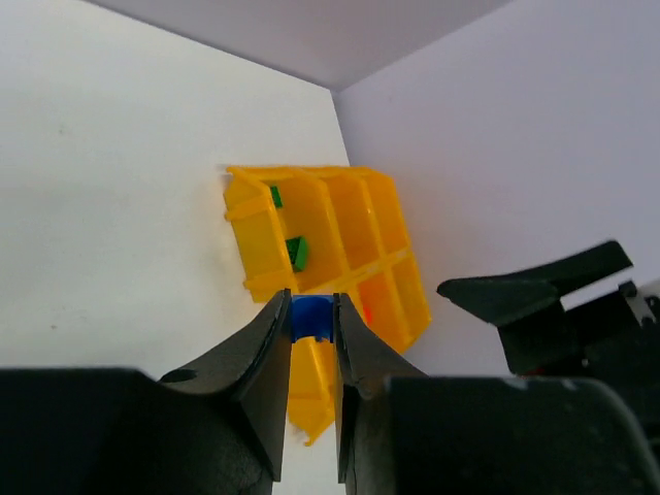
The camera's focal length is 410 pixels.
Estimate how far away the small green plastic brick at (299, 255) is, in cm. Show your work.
Physical span ≈ 4.7 cm
Edges: (295, 237), (303, 269)
Apparent span = sqrt((303 - 295)^2 + (269 - 237)^2) = 33 px
Depth = focal length * physical span / apparent span = 410 * 4.7 / 33 = 58.4 cm
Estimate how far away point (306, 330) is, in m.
0.139
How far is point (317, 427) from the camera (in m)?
0.486
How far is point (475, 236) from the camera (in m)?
0.730
